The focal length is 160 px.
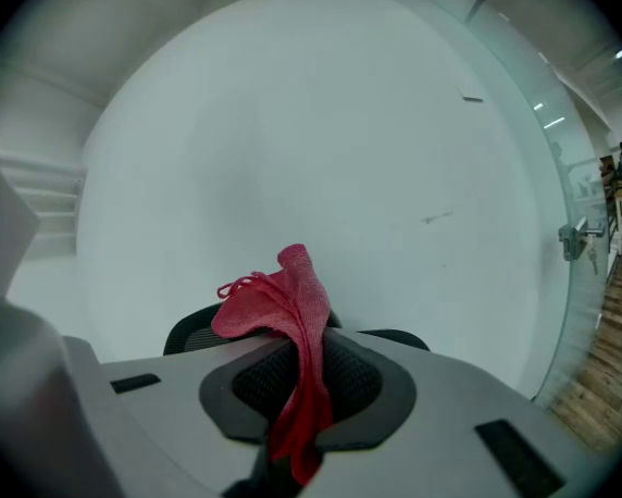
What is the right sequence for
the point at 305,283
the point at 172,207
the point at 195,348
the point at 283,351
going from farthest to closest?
the point at 172,207
the point at 195,348
the point at 305,283
the point at 283,351

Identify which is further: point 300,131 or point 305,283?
point 300,131

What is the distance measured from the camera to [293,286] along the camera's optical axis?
0.106m

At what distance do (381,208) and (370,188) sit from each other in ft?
0.141

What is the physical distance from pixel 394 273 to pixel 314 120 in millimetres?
359

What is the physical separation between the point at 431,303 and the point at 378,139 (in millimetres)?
353

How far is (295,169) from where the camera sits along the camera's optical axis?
1.026 feet

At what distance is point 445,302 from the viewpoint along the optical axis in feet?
0.907

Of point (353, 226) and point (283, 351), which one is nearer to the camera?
point (283, 351)

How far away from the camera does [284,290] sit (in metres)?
0.105

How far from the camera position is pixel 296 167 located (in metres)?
0.312

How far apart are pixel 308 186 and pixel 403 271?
0.821ft

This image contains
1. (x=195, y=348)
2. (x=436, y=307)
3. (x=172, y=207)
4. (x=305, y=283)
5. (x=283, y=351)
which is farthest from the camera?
(x=172, y=207)

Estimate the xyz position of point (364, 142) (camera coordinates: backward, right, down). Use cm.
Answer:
(-28.6, 10.7, -21.4)

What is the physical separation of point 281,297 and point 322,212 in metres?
0.233

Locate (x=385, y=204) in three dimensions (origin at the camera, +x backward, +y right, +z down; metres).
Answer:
(-0.289, 0.141, -0.084)

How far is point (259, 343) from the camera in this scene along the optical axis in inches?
3.16

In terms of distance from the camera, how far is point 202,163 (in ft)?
1.149

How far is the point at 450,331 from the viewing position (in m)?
0.274

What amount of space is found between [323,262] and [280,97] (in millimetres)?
402

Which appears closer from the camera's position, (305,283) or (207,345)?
(305,283)

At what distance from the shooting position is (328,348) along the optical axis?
9.0cm

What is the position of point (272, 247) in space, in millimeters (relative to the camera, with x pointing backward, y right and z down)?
(-330, -79, -3)
